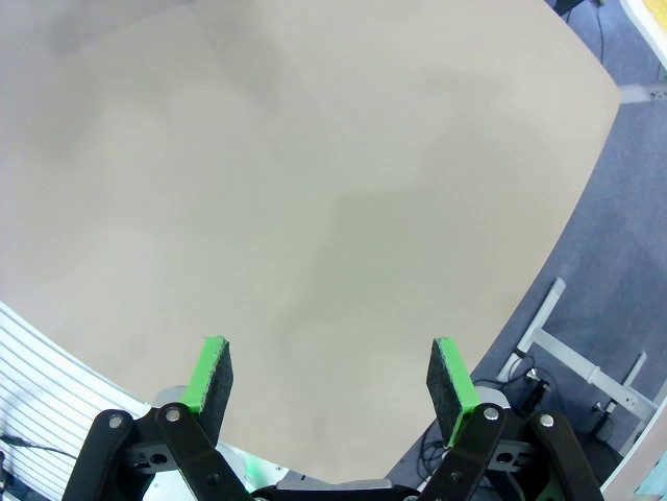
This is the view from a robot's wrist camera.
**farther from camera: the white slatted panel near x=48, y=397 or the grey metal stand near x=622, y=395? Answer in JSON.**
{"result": "grey metal stand"}

